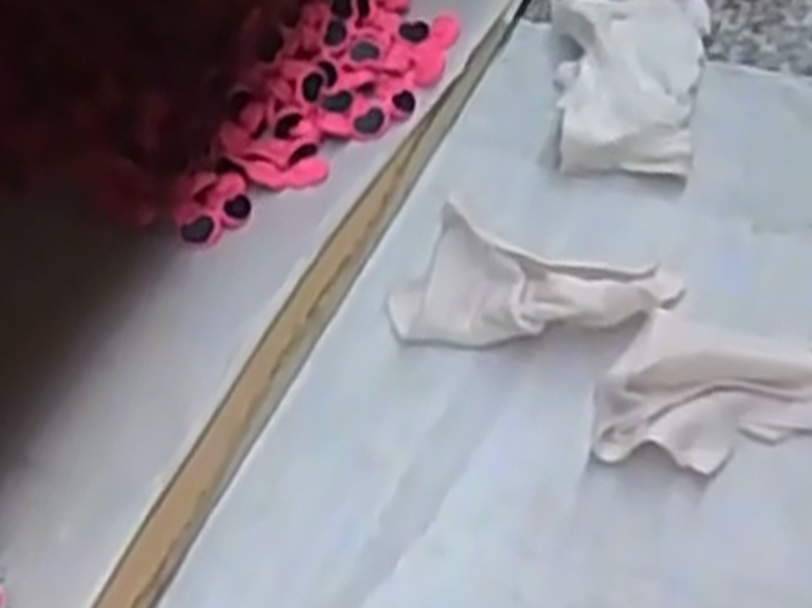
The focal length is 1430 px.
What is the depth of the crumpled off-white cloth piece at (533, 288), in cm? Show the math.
Endpoints: (442, 211), (682, 292)
Actual size: about 7.0 cm
Size in pixels = sqrt((682 - 442)^2 + (292 - 211)^2) = 253 px
Depth = focal length * actual size / size in pixels = 1430 * 7.0 / 253 = 39.6 cm
